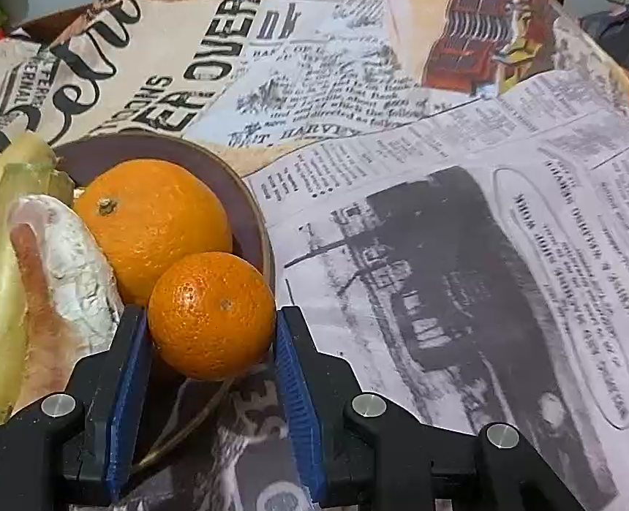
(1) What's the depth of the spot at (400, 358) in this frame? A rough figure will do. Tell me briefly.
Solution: The z-distance from the camera to the spot at (400, 358) is 16 centimeters.
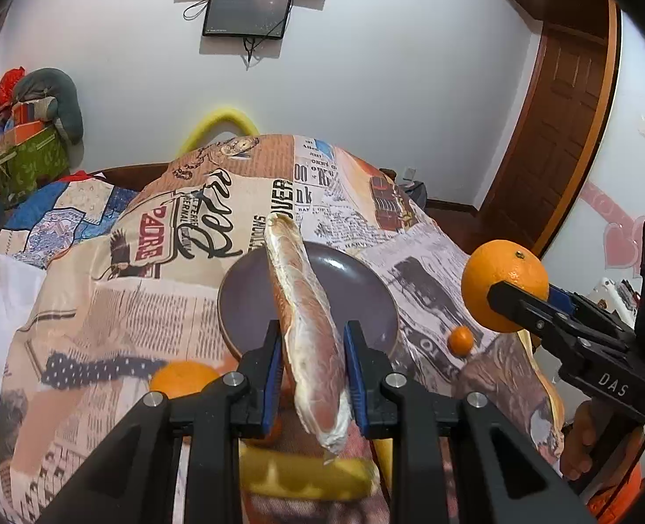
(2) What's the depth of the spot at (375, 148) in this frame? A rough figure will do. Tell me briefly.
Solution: The z-distance from the camera to the spot at (375, 148) is 161 centimeters.
